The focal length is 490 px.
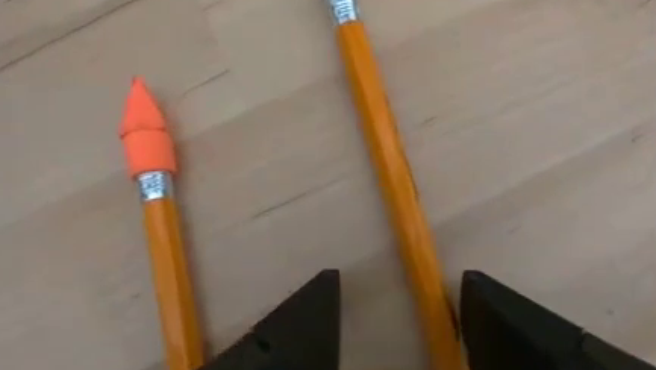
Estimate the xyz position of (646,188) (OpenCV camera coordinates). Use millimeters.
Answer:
(76, 1, 111)

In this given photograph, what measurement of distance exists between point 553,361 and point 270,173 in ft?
0.244

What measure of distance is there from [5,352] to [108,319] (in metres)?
0.023

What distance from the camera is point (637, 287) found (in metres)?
0.106

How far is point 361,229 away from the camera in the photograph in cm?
11.3

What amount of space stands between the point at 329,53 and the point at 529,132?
5.3 centimetres

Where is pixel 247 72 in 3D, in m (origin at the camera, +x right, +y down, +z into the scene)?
(-0.019, -0.028, 0.124)

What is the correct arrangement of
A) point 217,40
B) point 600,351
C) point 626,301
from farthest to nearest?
point 217,40 > point 626,301 > point 600,351

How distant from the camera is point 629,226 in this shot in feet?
0.360

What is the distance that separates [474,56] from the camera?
12.1 centimetres

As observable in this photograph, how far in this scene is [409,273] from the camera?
0.359ft

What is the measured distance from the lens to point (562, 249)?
0.109m

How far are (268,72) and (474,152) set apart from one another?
0.054 meters

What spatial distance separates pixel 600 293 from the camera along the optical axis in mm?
107

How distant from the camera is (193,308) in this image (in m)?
0.109

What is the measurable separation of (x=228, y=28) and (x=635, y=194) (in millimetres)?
107

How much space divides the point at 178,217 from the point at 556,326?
0.084m

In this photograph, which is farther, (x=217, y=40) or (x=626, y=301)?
(x=217, y=40)

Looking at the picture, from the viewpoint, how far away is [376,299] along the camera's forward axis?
109 mm

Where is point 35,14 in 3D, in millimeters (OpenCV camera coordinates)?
(-74, -43, 130)

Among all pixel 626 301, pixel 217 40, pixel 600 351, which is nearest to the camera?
pixel 600 351

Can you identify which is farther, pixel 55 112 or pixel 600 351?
pixel 55 112

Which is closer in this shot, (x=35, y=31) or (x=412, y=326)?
(x=412, y=326)
